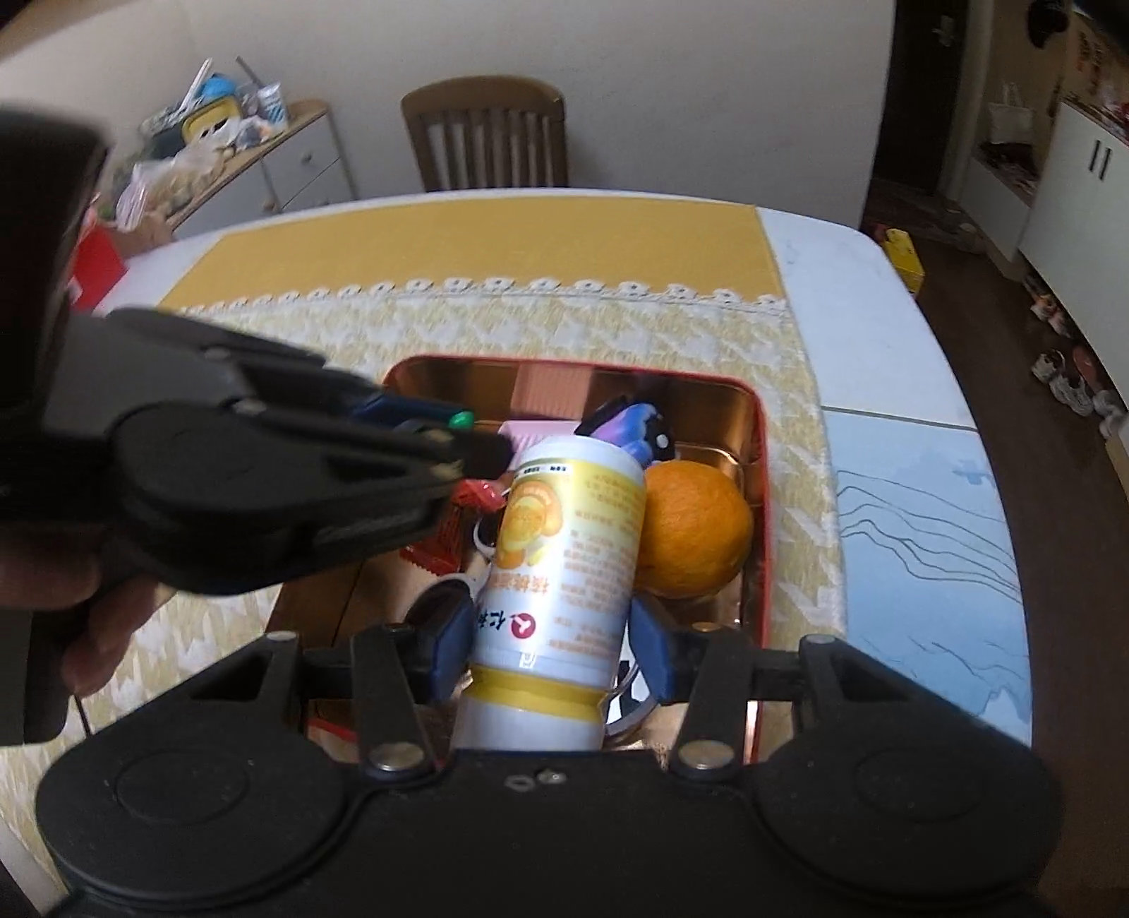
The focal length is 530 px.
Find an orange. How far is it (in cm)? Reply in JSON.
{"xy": [696, 540], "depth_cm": 17.8}
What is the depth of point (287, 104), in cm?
93.9
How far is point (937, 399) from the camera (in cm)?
29.8
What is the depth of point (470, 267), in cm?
41.6
